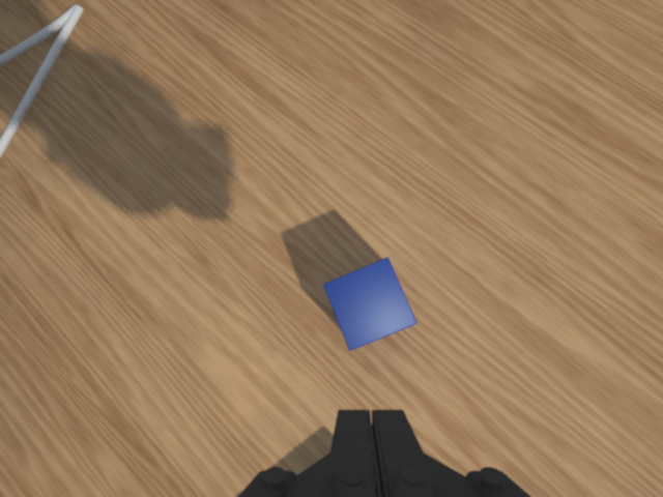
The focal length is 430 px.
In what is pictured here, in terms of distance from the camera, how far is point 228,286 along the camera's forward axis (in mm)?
230

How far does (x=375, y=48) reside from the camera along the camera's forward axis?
0.795 feet

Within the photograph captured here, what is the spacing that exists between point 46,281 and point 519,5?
1.002 ft

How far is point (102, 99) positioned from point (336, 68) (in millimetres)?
145

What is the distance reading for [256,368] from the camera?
21.9 cm

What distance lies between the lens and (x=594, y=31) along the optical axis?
0.737 feet

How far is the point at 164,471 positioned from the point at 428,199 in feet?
0.630

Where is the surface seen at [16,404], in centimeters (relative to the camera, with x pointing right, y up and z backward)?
(-17.3, -8.5, -23.6)

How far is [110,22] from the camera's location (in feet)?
0.900

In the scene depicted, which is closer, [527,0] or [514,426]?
[514,426]

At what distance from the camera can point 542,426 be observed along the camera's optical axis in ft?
0.638

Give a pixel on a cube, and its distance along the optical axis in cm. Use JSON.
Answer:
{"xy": [369, 303], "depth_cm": 18.6}

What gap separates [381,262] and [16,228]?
22.2 centimetres

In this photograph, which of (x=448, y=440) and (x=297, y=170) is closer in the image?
(x=448, y=440)

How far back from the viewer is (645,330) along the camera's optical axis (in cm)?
19.5

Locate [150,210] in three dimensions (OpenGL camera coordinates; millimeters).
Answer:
(-103, 22, -245)

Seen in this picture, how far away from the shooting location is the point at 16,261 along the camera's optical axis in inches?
9.94

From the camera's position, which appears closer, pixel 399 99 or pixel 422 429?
pixel 422 429
